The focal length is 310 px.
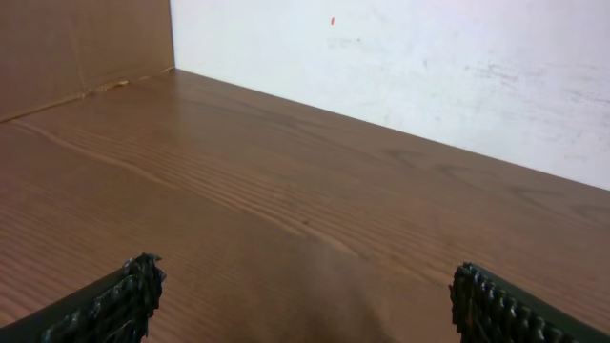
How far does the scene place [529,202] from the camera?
46.1cm

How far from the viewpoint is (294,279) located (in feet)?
0.952

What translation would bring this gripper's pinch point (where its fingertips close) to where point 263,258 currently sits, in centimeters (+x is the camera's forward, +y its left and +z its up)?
(21.0, 4.2, -5.2)

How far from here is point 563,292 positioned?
1.066 ft

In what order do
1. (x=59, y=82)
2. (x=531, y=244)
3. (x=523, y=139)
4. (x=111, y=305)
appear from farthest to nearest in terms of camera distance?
(x=523, y=139) → (x=59, y=82) → (x=531, y=244) → (x=111, y=305)

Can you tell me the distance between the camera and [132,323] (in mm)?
88

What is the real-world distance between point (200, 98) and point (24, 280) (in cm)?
41.7

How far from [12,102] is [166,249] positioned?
36.9cm

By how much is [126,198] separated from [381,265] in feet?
0.949

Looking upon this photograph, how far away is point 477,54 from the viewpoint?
502 mm

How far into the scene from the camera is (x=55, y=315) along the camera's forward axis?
0.064 metres

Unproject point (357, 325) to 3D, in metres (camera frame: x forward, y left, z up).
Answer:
(0.261, -0.043, -0.130)

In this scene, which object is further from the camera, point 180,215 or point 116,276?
point 180,215

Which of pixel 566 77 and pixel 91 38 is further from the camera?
pixel 91 38

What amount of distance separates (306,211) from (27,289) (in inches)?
10.29

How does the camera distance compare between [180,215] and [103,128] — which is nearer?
[180,215]

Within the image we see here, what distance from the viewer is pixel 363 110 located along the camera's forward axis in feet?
1.997

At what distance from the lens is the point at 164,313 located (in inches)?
9.68

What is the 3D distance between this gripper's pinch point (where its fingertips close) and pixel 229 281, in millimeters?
207

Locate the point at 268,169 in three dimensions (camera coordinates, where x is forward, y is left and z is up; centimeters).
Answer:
(43.4, 5.5, 0.4)

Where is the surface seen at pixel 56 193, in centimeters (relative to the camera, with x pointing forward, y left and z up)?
(33.6, 27.5, -2.4)

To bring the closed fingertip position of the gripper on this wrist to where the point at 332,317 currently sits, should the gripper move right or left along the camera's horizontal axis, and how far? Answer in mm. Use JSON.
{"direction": "right", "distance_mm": 22}

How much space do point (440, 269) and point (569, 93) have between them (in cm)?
38.8

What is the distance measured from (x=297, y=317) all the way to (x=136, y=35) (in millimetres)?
607

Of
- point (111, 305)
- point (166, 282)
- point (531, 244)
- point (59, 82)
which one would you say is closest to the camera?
point (111, 305)

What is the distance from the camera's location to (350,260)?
31.9 centimetres

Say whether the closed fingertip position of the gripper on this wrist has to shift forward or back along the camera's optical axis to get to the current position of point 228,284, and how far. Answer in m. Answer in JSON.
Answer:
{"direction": "forward", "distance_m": 0.181}
